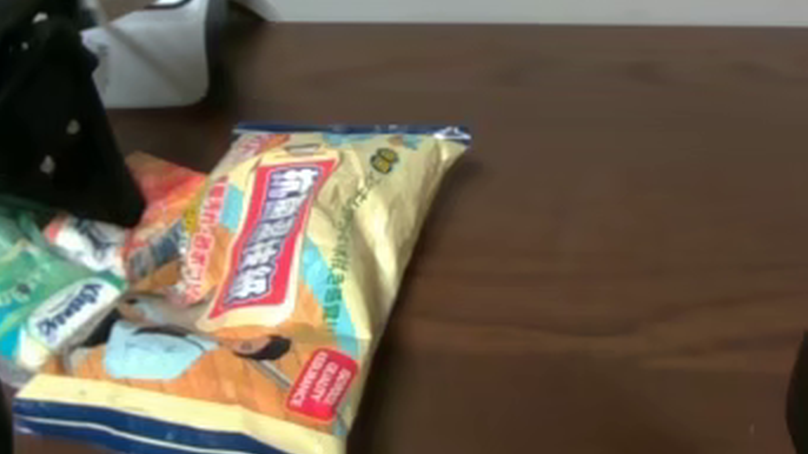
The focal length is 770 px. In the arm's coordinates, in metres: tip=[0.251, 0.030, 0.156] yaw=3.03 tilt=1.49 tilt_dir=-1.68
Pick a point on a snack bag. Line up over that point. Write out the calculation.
Snack bag: at (208, 382)
Going straight down, the gripper lands: below the picture
Error right in the picture: about -0.064 m
Error up in the picture: about 0.116 m
Picture right, in the arm's axes = (cos(yaw), sin(yaw)) = (cos(3.03), sin(3.03)) = (-0.994, 0.111)
Picture up, in the arm's axes = (-sin(yaw), cos(yaw)) = (-0.111, -0.994)
Move = error right * picture right + error up * picture up = -0.064 * (-0.994, 0.111) + 0.116 * (-0.111, -0.994) = (0.051, -0.122) m
Target = tip + move = (0.251, 0.030) + (0.051, -0.122) = (0.302, -0.092) m
Distance to move = sqrt(0.051^2 + (-0.122)^2) = 0.132 m
Already lined up (within 0.02 m)? 0.132 >= 0.02, so no
